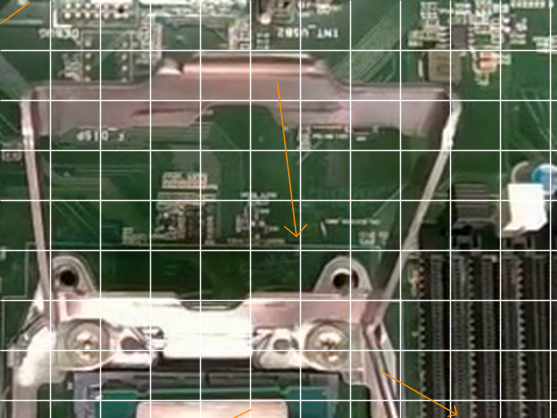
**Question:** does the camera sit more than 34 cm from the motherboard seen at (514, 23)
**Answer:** No

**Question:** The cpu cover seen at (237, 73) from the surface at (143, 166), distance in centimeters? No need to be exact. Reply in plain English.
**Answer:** My estimate is 6 cm.

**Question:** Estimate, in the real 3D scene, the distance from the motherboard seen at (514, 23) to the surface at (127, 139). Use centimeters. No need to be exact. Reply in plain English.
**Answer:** Looks like 8 cm.

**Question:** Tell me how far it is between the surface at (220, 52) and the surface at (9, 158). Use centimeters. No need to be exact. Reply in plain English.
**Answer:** Roughly 5 cm in a straight line.

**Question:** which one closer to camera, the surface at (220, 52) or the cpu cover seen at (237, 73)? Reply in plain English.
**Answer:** The cpu cover seen at (237, 73).

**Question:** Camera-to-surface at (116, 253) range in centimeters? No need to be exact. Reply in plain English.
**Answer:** The camera is 16 cm from the surface at (116, 253).

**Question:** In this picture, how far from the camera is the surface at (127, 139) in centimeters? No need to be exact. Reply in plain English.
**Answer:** Roughly 16 cm.

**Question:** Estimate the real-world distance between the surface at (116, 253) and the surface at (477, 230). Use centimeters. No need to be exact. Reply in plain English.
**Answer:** Estimated: 7 cm.

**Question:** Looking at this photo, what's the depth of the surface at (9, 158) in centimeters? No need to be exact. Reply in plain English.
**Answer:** 16 cm or so.

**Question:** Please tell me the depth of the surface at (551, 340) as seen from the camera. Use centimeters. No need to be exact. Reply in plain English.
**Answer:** I'd estimate 17 cm.

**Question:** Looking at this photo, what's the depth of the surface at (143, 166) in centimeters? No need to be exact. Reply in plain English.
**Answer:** 16 cm or so.

